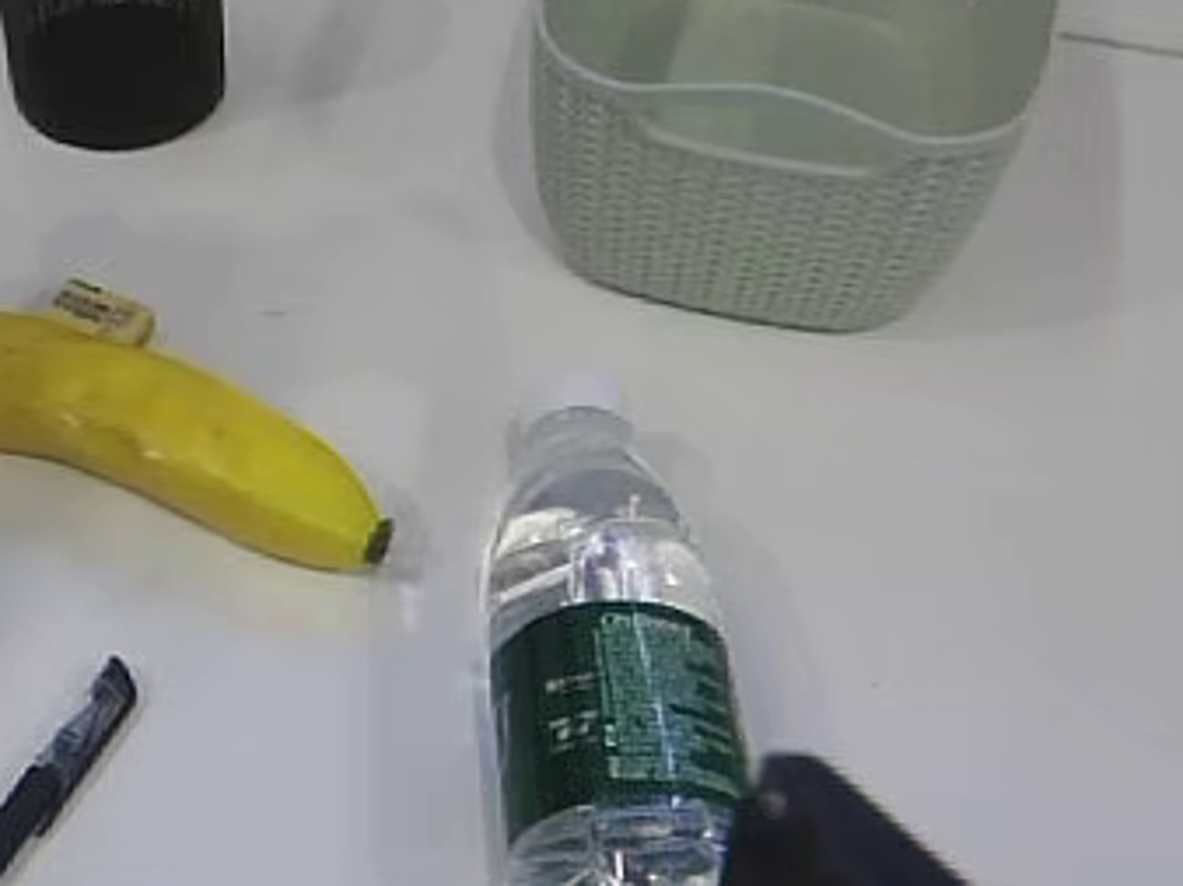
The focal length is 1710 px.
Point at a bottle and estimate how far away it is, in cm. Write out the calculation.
Pixel: (607, 670)
Edges: (496, 715), (733, 705)
Size in pixels = sqrt((733 - 496)**2 + (715 - 705)**2) = 237 px
Physical size ~ 5.6 cm
Distance from the camera = focal length * physical size / size in pixels = 1710 * 5.6 / 237 = 40.4 cm
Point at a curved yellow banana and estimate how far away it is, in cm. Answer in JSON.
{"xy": [47, 390], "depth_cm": 49.5}
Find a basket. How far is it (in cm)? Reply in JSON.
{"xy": [796, 33], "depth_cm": 66.1}
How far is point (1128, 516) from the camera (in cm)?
50.9
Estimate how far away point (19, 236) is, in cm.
58.7
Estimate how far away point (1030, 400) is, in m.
0.540
